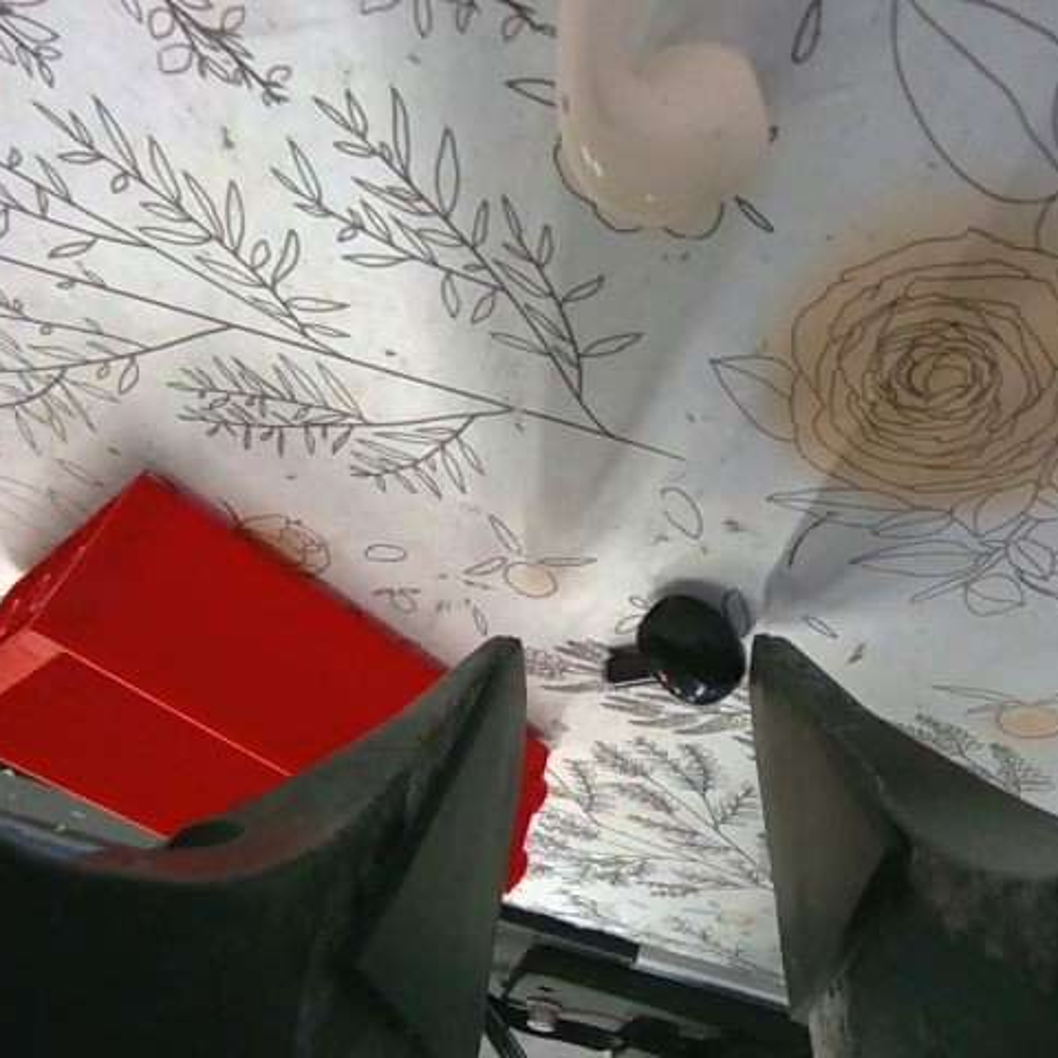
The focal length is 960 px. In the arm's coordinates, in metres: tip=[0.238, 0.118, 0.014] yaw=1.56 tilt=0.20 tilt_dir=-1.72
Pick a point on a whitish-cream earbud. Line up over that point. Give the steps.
Whitish-cream earbud: at (662, 111)
Going straight down, the gripper lands at: (647, 609)
Gap right in the picture ≈ 0.004 m
Gap up in the picture ≈ 0.087 m
Picture right, in the arm's axes = (cos(yaw), sin(yaw)) = (cos(1.56), sin(1.56)) = (0.011, 1.000)
Picture up, in the arm's axes = (-sin(yaw), cos(yaw)) = (-1.000, 0.011)
Move = gap right × picture right + gap up × picture up = 0.004 × (0.011, 1.000) + 0.087 × (-1.000, 0.011) = (-0.087, 0.005) m
Target = tip + move = (0.238, 0.118) + (-0.087, 0.005) = (0.151, 0.123) m
Distance to move = √((-0.087)² + 0.005²) = 0.087 m
Lined up already (within 0.02 m)? 0.087 ≥ 0.02, so no
